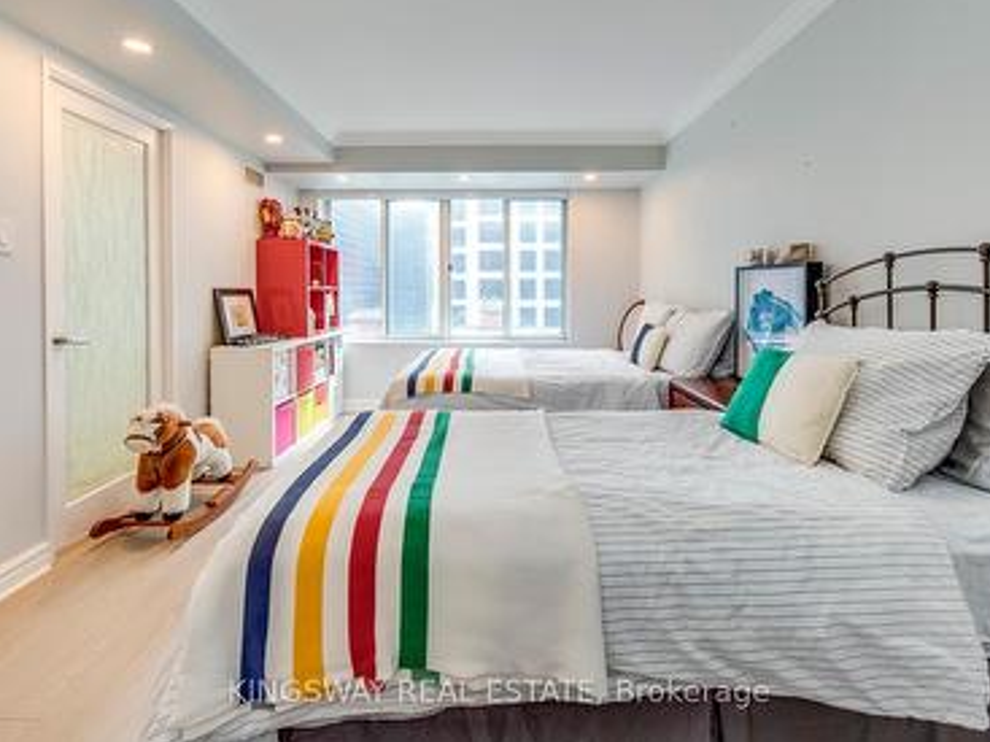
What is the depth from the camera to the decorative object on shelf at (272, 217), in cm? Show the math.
Edge pixels: (271, 197), (271, 237)
True span across the line of sight ≈ 32.5 cm
Span in pixels = 237 − 197 = 40 px
Focal length ≈ 590 px
Distance = focal length × true span ÷ span in pixels = 590 × 32.5 ÷ 40 = 479.4 cm
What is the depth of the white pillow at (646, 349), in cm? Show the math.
Edge pixels: (657, 324), (642, 368)
True span across the line of sight ≈ 31.2 cm
Span in pixels = √((657 − 642)² + (368 − 324)²) = 46 px
Distance = focal length × true span ÷ span in pixels = 590 × 31.2 ÷ 46 = 400.2 cm
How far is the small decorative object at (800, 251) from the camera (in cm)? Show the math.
Edge pixels: (778, 254), (818, 250)
True span across the line of sight ≈ 18.1 cm
Span in pixels = √((818 − 778)² + (254 − 250)²) = 40 px
Distance = focal length × true span ÷ span in pixels = 590 × 18.1 ÷ 40 = 267.0 cm
